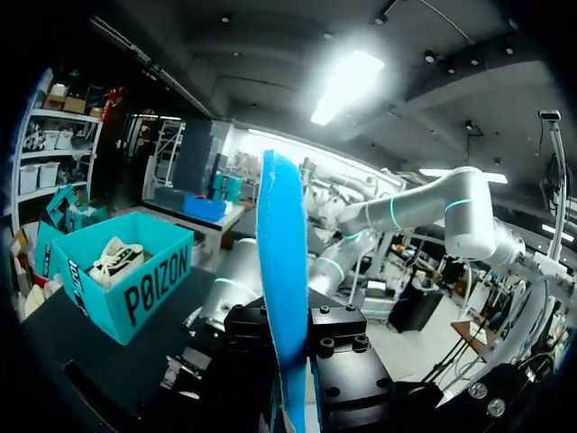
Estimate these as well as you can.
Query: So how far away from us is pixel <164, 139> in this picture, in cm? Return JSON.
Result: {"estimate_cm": 314.0}
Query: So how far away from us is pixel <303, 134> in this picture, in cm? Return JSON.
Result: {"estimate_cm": 450.9}
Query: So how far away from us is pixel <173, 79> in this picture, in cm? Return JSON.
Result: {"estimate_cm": 233.1}
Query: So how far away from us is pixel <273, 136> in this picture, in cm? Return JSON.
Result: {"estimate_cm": 466.2}
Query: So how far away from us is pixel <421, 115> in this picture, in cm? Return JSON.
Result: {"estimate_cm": 221.5}
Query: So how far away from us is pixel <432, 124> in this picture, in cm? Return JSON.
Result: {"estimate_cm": 223.7}
